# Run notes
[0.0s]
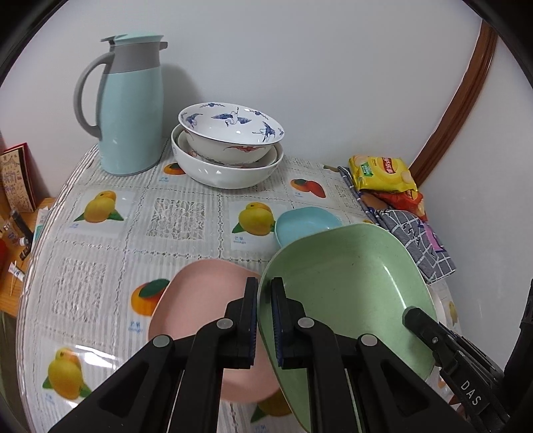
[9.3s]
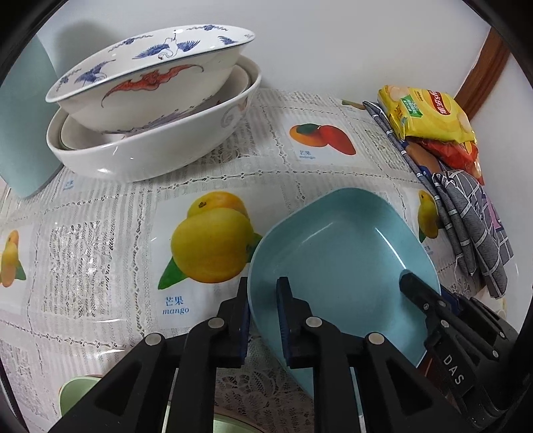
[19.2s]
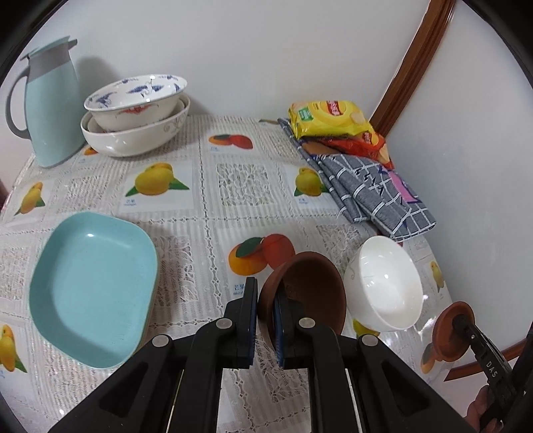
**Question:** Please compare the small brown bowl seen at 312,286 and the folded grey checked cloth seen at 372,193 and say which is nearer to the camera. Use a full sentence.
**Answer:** Between the small brown bowl seen at 312,286 and the folded grey checked cloth seen at 372,193, the lens is nearest to the small brown bowl.

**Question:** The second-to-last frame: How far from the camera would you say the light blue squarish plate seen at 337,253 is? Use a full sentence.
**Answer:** From the lens, the light blue squarish plate seen at 337,253 is about 152 mm away.

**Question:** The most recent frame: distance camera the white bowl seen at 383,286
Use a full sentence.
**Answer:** Relative to the camera, the white bowl seen at 383,286 sits at a depth of 256 mm.

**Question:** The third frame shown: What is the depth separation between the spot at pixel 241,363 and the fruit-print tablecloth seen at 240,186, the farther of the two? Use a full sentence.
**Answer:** Along the viewing axis, the fruit-print tablecloth seen at 240,186 lies beyond the spot at pixel 241,363 by 227 mm.

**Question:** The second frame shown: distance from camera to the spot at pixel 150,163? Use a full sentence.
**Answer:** In camera coordinates, the spot at pixel 150,163 has a depth of 108 mm.

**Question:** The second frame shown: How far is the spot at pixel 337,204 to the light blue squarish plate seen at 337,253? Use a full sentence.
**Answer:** The distance from the spot at pixel 337,204 to the light blue squarish plate seen at 337,253 is 38 mm.

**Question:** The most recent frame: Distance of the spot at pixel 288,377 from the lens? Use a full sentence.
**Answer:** The spot at pixel 288,377 sits 166 mm from the camera.

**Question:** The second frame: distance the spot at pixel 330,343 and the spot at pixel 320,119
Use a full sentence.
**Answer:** The 3D distance between the spot at pixel 330,343 and the spot at pixel 320,119 comes to 253 mm.

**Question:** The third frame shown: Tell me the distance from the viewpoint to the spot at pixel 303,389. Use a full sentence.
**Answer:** The spot at pixel 303,389 has a depth from the camera of 160 mm.

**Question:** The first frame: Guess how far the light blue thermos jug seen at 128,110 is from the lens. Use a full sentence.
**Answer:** The camera is separated from the light blue thermos jug seen at 128,110 by 211 mm.

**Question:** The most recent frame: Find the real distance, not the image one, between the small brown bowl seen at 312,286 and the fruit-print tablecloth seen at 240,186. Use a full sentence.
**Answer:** The fruit-print tablecloth seen at 240,186 lies at a distance from the small brown bowl seen at 312,286 of about 198 mm.

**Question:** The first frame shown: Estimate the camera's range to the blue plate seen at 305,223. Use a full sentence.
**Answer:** The camera depth at the blue plate seen at 305,223 is 322 mm.

